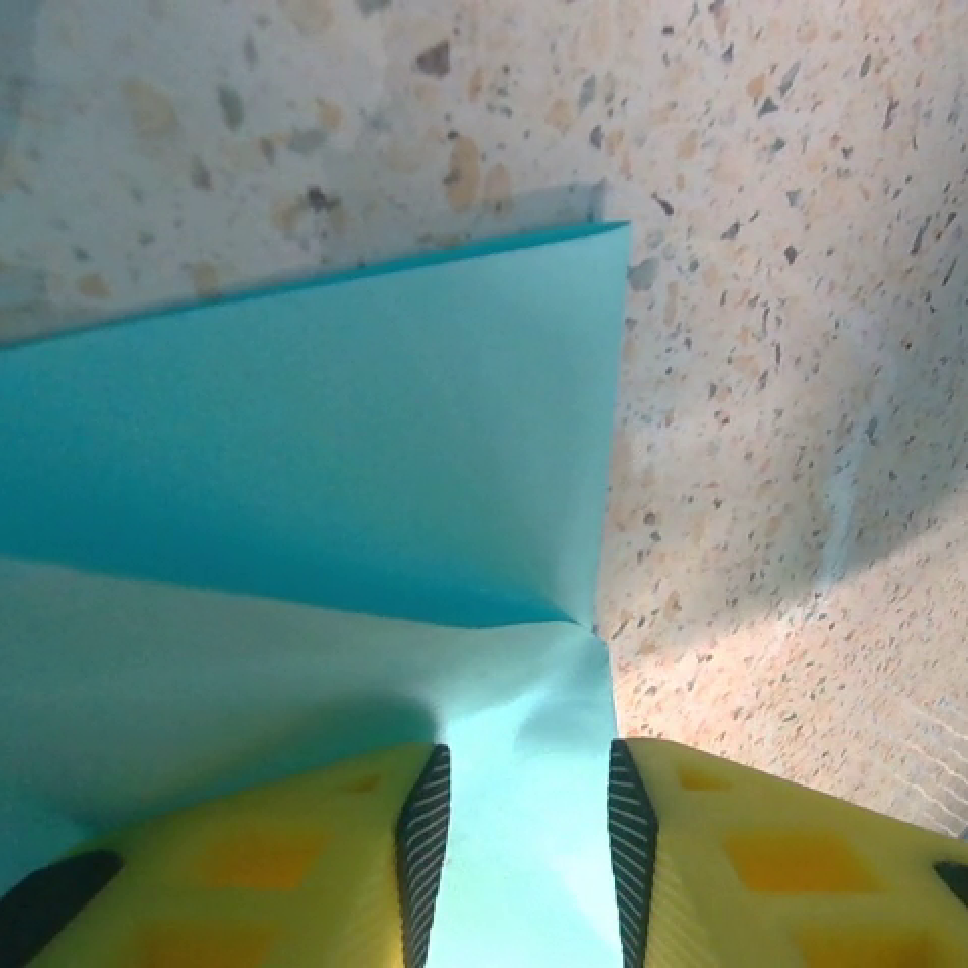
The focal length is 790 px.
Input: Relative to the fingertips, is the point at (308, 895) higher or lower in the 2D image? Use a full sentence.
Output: In the 2D image, the point at (308, 895) appears lower than the fingertips.
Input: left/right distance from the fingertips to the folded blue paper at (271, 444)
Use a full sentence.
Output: The left-right offset of the folded blue paper at (271, 444) with respect to the end effector is 2.0 cm left.
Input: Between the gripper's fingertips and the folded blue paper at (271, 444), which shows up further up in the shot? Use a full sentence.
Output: In the shot, the folded blue paper at (271, 444) appears further up.
